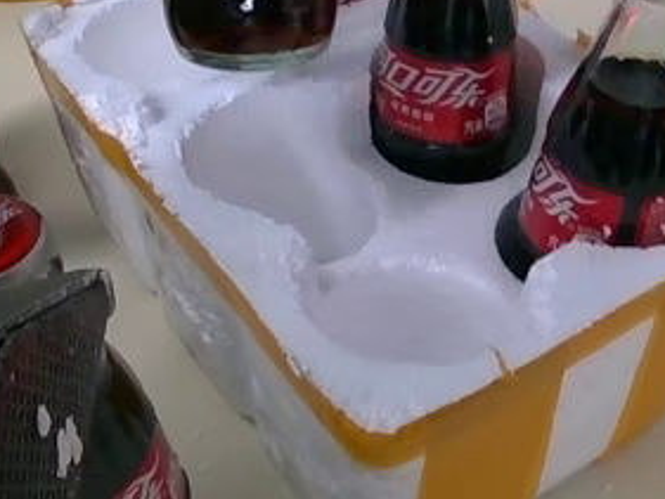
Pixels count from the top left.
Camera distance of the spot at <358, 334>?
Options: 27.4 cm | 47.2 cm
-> 27.4 cm
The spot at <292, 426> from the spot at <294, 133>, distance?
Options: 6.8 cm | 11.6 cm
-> 11.6 cm
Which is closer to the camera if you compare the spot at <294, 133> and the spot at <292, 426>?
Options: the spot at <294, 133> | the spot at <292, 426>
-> the spot at <292, 426>
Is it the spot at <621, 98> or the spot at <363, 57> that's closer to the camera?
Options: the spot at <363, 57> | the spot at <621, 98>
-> the spot at <621, 98>
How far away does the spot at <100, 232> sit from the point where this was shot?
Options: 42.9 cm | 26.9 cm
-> 42.9 cm
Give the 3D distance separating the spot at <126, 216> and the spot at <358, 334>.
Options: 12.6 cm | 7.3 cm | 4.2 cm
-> 12.6 cm
